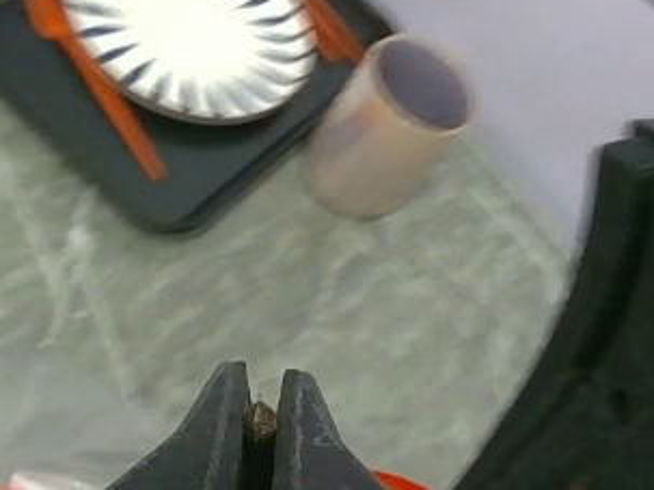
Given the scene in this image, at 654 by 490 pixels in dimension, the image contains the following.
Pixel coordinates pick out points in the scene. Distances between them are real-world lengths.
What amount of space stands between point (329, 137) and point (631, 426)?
1.627 feet

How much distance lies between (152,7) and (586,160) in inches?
15.70

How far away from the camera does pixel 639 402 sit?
5.88 inches

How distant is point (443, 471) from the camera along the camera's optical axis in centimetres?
58.5

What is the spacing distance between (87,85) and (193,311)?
0.618 feet

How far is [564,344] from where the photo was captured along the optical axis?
0.174 meters

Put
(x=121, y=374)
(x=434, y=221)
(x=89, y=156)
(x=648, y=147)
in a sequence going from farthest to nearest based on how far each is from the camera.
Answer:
(x=434, y=221) > (x=89, y=156) > (x=121, y=374) > (x=648, y=147)

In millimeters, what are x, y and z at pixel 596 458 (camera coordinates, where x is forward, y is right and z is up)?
(159, 51, -41)

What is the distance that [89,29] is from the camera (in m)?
0.627

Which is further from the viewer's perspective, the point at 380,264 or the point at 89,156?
the point at 380,264

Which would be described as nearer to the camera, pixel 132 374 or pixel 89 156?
pixel 132 374

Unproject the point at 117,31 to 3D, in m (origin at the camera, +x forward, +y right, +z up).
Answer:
(0.641, -0.158, 0.161)

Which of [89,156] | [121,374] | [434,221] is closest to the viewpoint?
[121,374]

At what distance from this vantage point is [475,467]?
18.1cm

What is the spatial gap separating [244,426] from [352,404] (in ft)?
1.564

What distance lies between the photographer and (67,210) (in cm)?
56.0

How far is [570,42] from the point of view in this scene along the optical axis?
728 mm

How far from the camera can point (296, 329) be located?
0.591 m

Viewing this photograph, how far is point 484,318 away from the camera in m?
0.674

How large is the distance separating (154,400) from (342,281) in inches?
6.91

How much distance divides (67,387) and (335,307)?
0.665 feet

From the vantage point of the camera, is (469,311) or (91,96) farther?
(469,311)

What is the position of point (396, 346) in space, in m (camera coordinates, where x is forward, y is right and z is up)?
(0.621, 0.051, -0.075)
